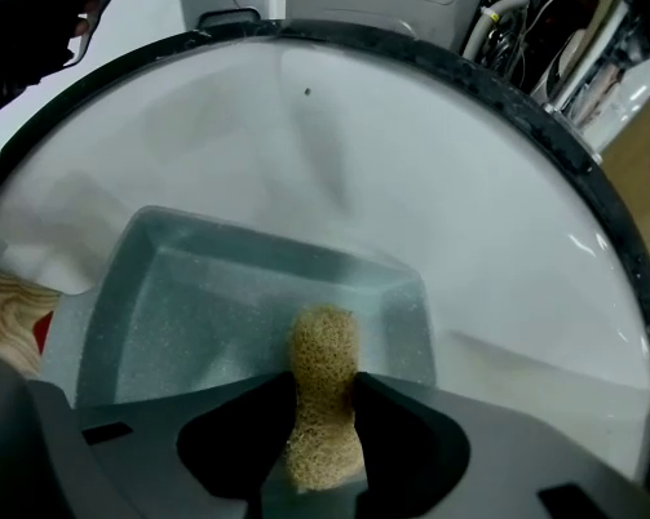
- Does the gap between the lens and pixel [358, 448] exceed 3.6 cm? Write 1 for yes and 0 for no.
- 1
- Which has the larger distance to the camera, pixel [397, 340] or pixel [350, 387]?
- Pixel [397, 340].
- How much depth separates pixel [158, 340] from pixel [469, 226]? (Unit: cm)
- 2.2 cm.
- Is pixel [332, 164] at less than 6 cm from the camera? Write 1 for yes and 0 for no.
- 0
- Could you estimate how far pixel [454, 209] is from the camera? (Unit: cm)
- 10.9 cm.
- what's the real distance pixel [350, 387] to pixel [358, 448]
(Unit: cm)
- 4.3 cm.
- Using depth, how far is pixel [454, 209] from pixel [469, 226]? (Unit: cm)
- 1.5 cm.
